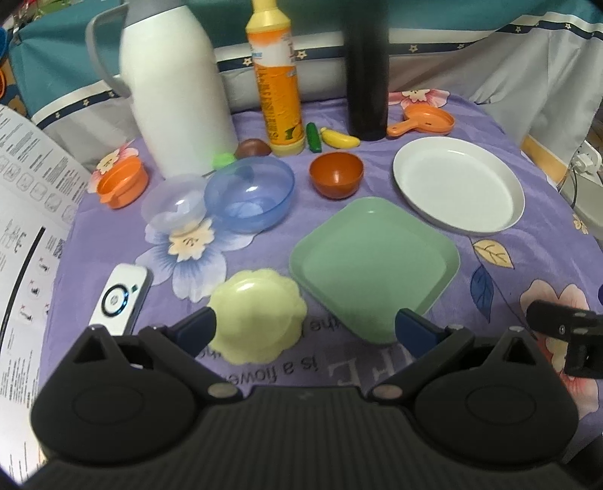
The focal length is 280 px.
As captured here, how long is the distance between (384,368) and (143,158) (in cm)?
51.0

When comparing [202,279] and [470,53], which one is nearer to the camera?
[202,279]

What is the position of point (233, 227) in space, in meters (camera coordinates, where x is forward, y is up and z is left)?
(0.296, 0.016, 0.075)

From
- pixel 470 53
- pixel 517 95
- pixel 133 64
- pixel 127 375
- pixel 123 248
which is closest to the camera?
pixel 127 375

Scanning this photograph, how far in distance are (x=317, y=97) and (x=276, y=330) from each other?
41.0cm

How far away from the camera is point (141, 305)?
0.874 ft

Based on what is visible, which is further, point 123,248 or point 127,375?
point 123,248

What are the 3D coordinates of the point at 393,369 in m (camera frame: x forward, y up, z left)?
(0.207, -0.106, -0.074)

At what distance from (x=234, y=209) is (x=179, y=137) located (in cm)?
13.5

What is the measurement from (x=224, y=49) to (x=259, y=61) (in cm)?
16.7

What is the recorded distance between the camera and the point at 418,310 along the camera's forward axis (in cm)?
23.1

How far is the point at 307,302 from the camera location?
255 millimetres

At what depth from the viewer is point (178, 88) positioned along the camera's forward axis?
0.293 m

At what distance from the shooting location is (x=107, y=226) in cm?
35.6

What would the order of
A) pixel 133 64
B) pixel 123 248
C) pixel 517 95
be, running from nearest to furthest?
1. pixel 133 64
2. pixel 123 248
3. pixel 517 95

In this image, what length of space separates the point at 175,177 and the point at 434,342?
0.354 m

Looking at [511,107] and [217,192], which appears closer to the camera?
[217,192]

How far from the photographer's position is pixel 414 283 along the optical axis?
0.253 metres

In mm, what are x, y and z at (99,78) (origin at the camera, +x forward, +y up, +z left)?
(361, 314, 393)

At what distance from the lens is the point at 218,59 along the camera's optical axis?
15.44 inches

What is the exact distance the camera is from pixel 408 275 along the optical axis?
25.8 cm

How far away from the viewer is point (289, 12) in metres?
0.308

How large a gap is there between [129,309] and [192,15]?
37.5 cm
